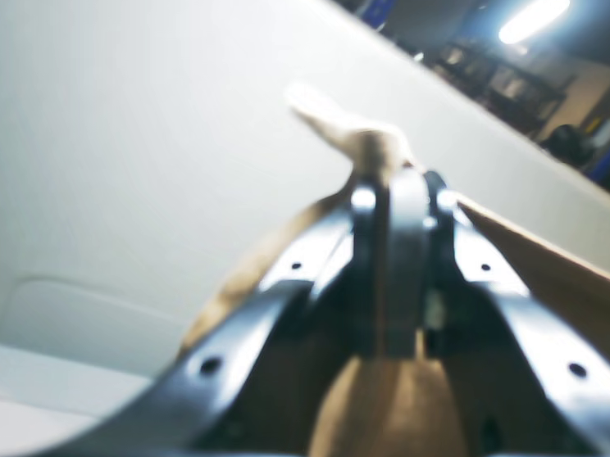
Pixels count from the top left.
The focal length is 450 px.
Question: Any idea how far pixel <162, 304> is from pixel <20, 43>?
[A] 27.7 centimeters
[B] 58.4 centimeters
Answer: [A] 27.7 centimeters

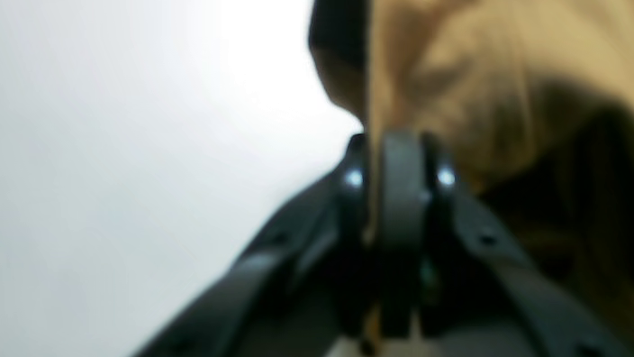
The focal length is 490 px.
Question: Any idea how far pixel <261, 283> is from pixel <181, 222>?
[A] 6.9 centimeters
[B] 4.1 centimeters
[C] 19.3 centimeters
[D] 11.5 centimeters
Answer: [D] 11.5 centimeters

